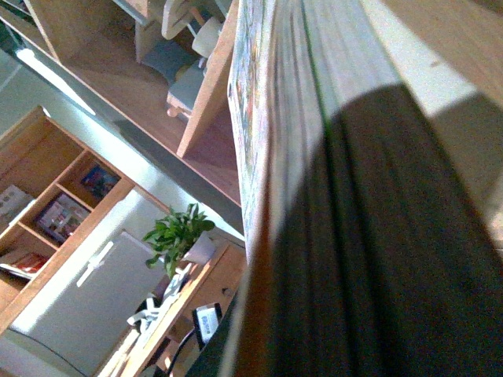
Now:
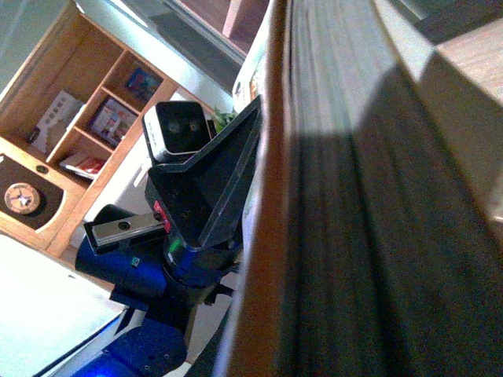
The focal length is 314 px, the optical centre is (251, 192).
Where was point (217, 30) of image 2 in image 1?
[172, 151]
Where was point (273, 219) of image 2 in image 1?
moved
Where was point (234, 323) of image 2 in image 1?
on the gripper
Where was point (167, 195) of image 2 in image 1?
moved
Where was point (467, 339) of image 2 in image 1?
on the gripper
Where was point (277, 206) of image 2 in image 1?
moved
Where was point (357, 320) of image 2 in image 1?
on the gripper
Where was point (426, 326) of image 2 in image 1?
on the gripper
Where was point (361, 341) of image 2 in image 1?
on the gripper
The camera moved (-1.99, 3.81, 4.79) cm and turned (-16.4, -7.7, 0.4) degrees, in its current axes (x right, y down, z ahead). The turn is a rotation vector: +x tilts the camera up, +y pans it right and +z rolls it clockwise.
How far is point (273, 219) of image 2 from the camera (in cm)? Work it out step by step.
Match in image 1: it moved, so can't triangulate
Estimated depth ≈ 6.2 cm
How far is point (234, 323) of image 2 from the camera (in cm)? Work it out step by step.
Match in image 1: it moves with the camera, so can't triangulate
Estimated depth ≈ 6.8 cm
